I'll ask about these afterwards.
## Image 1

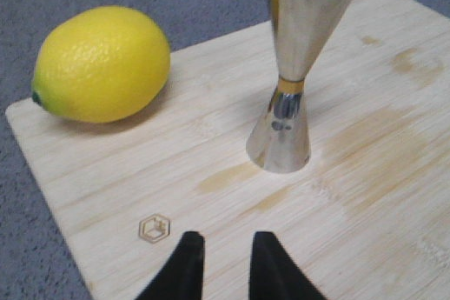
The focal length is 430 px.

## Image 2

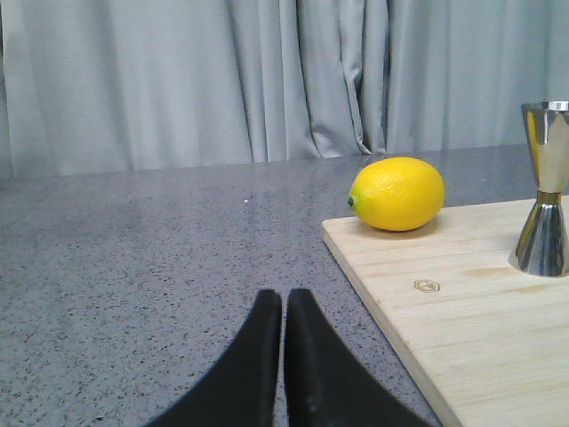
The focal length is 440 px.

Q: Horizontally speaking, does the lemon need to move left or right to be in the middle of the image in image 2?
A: left
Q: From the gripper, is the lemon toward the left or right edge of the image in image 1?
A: left
